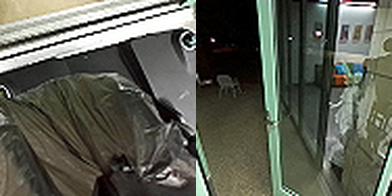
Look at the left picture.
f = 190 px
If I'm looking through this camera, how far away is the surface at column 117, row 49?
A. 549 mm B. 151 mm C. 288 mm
A
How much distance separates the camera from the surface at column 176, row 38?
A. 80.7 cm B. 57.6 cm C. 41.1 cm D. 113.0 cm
B
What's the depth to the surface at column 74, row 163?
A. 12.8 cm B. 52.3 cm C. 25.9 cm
A
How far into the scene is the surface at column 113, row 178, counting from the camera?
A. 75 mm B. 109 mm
B
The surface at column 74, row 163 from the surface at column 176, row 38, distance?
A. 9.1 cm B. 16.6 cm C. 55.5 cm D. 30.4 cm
C
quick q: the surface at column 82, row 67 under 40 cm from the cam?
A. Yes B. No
B
